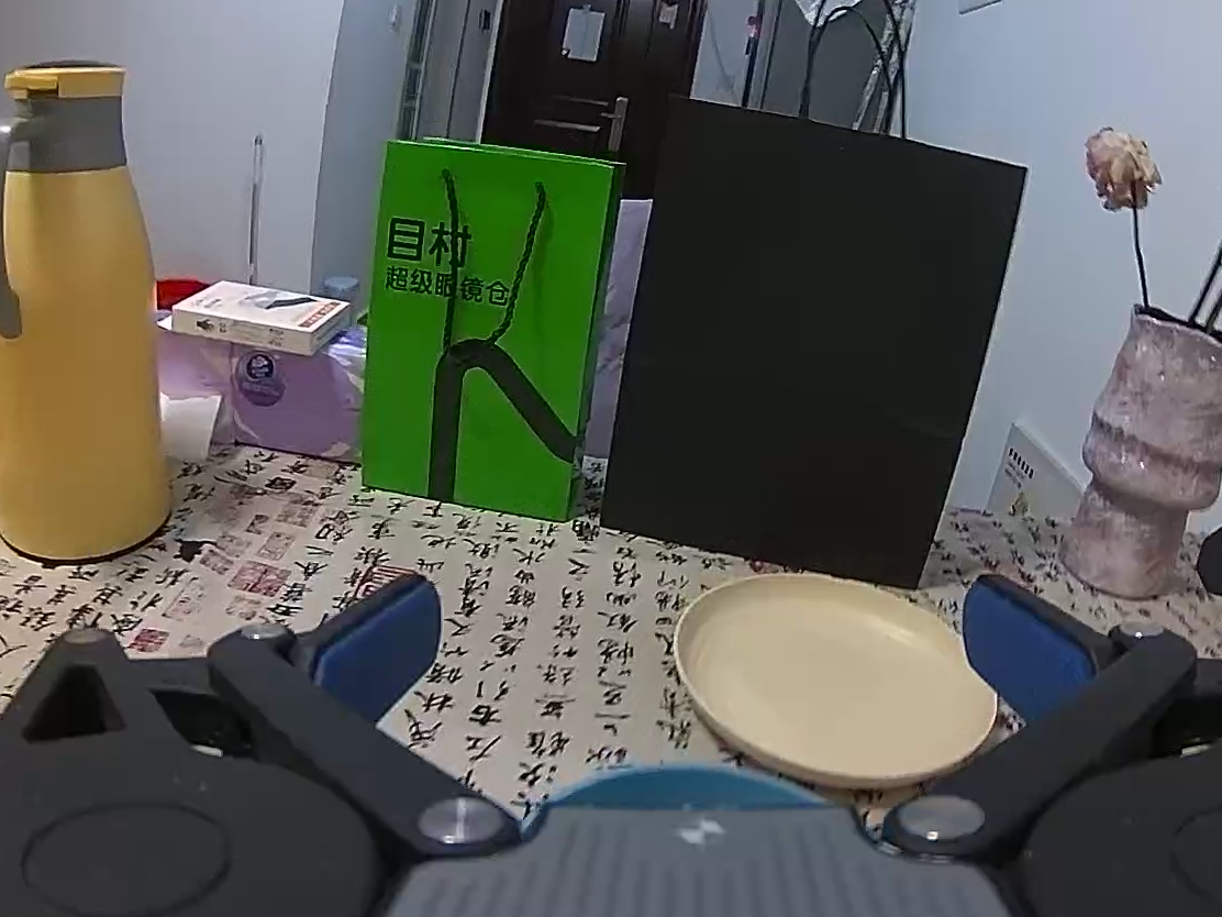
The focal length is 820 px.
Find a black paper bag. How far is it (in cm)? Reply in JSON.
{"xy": [808, 352], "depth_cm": 59.4}
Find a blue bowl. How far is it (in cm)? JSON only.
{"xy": [676, 783], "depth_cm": 31.6}
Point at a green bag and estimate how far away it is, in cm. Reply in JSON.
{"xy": [489, 319], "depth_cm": 60.2}
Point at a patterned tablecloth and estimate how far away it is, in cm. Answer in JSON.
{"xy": [511, 616], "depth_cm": 51.3}
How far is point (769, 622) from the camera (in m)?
0.556
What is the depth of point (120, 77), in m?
0.408
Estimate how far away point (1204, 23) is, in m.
1.127
